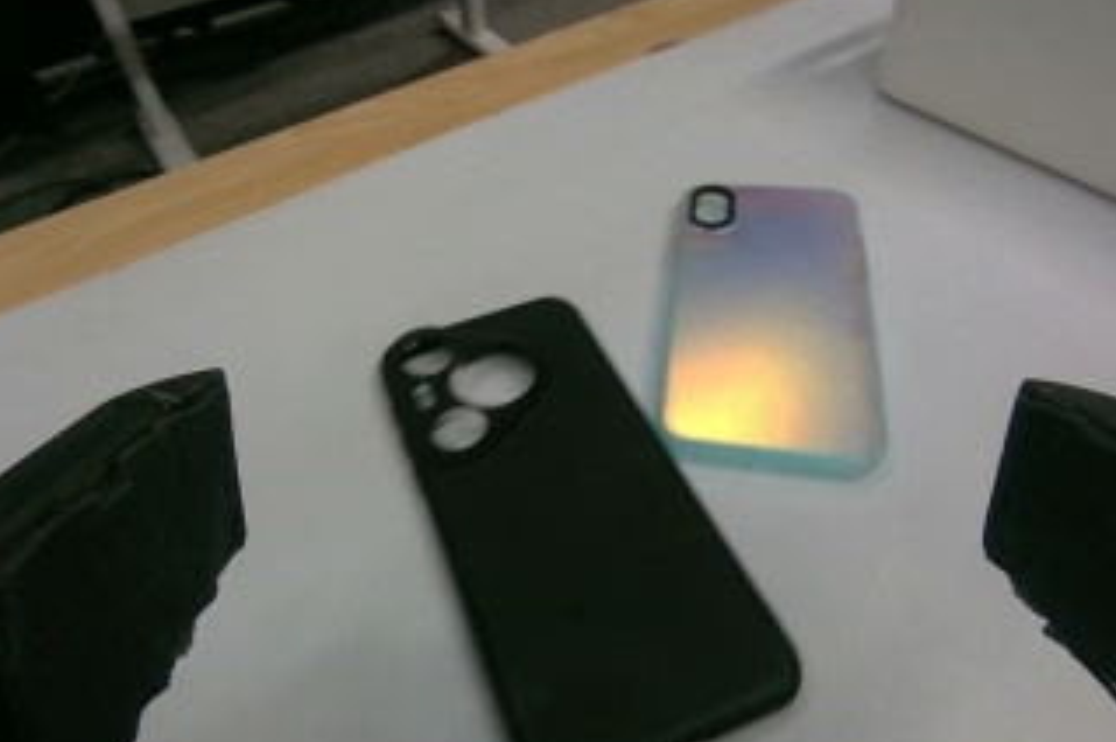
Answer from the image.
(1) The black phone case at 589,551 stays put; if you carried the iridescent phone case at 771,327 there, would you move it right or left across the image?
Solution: left
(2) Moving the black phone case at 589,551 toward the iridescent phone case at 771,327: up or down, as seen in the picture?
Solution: up
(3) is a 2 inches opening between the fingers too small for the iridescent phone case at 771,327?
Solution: yes
